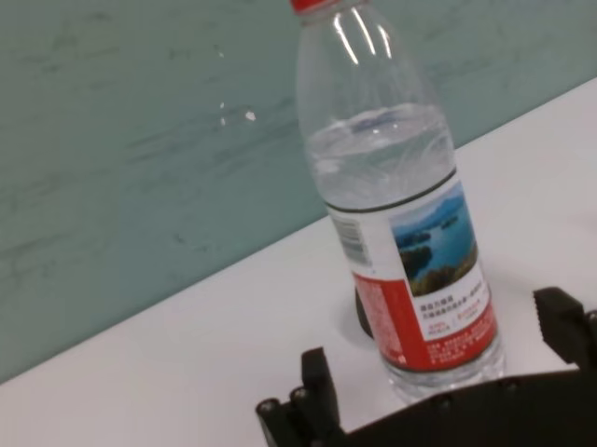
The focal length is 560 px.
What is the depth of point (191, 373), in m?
0.399
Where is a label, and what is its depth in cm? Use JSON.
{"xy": [411, 251], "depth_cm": 24.1}
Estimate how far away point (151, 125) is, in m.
0.479
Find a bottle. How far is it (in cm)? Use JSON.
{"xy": [376, 132], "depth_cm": 22.6}
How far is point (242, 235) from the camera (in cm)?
53.9
